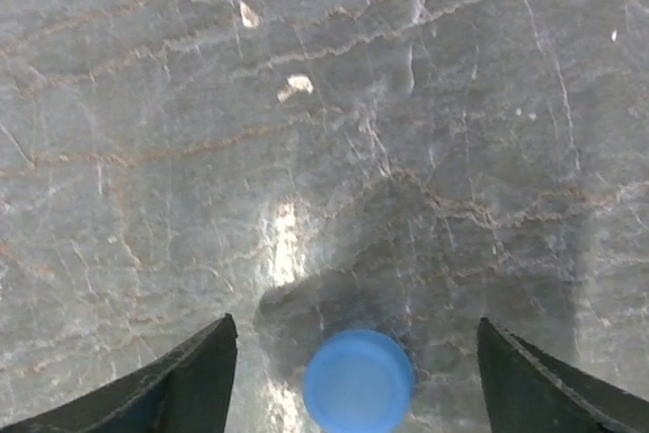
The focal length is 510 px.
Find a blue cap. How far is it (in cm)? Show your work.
Location: (358, 383)
Endpoints: (304, 385), (413, 385)
Size in the image = 413 − 304 = 109 px
Real size ≈ 3.3 cm
Distance = focal length × real size ÷ size in the image = 510 × 3.3 ÷ 109 = 15.4 cm
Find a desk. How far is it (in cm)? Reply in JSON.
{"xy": [539, 103], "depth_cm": 14.2}
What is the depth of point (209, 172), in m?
0.16
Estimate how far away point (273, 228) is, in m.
0.16
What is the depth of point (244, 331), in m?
0.17
